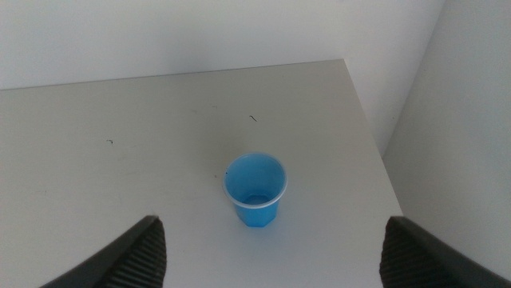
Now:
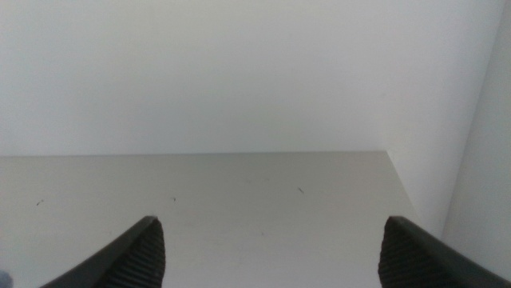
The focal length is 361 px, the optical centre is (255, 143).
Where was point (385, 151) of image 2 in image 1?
[342, 59]
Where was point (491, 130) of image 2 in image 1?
[457, 36]
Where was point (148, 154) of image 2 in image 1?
[72, 81]
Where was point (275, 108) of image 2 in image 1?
[217, 20]
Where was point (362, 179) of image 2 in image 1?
[318, 98]
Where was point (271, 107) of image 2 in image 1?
[212, 19]
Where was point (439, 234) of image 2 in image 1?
[390, 130]
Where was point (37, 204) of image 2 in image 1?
out of view
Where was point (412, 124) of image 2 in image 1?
[373, 29]
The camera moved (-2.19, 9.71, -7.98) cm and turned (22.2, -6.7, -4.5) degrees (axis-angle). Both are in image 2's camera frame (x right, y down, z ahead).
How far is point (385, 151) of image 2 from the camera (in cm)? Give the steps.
Same point in image 1: (342, 59)
Lens distortion: small
With the camera's turn undone = (342, 59) rotated by (-22.2, 6.7, 4.5) degrees = (388, 209)
Disparity in y = 209 - 151 = 58 px
Pixels from centre = 209 - 143 = 66 px
Depth = (focal length * move down - pixels from centre * move ahead) / disparity = (361 * 9.71 - 66 * (-7.98)) / 58 = (3505.31 - (-526.68)) / 58 = 4031.99 / 58 = 69.5 cm
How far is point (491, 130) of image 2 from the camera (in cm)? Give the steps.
Same point in image 1: (457, 36)
Lens distortion: small
With the camera's turn undone = (457, 36) rotated by (-22.2, 6.7, 4.5) degrees = (512, 195)
Disparity in y = 195 - 130 = 65 px
Pixels from centre = 195 - 143 = 52 px
Depth = (focal length * move down - pixels from centre * move ahead) / disparity = (361 * 9.71 - 52 * (-7.98)) / 65 = (3505.31 - (-414.96)) / 65 = 3920.27 / 65 = 60.3 cm
